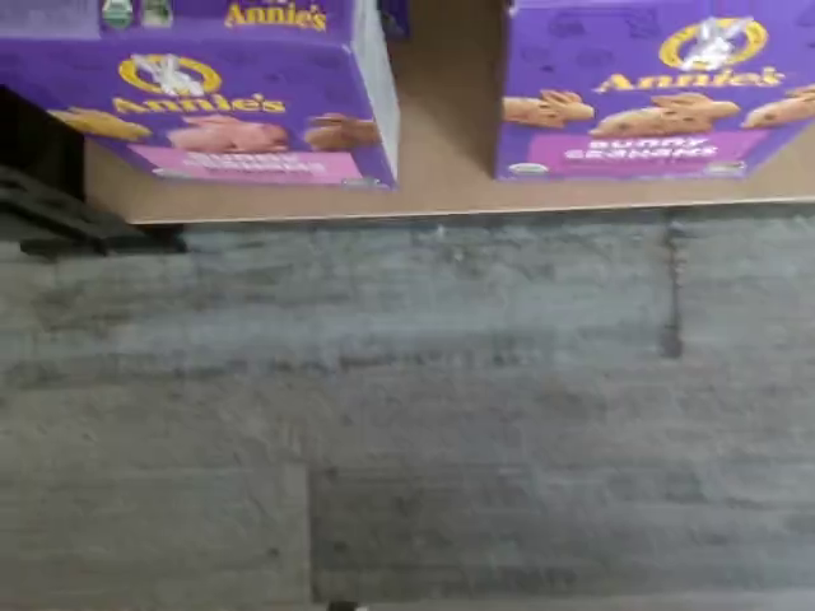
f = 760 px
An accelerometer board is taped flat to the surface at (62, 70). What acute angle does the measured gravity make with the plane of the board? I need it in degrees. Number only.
0

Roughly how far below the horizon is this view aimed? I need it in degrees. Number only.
83

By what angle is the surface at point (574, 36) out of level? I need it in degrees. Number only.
87

